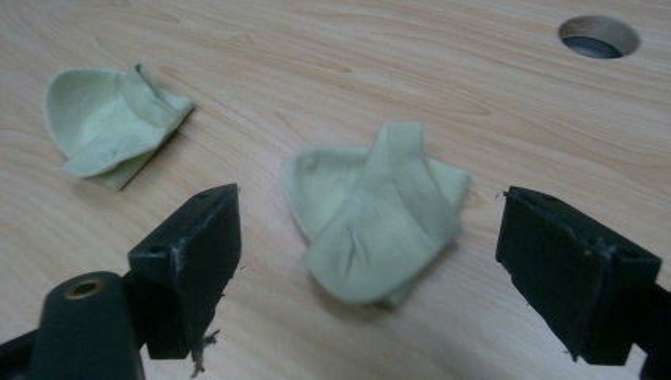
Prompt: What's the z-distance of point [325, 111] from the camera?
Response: Somewhere near 23.1 cm.

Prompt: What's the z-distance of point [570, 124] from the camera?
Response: Somewhere near 20.5 cm.

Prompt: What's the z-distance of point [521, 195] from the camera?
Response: Somewhere near 8.8 cm.

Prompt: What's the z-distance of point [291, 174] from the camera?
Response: Somewhere near 20.1 cm.

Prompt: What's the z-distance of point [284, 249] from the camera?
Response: Somewhere near 18.0 cm.

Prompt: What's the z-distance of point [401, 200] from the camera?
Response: Somewhere near 17.9 cm.

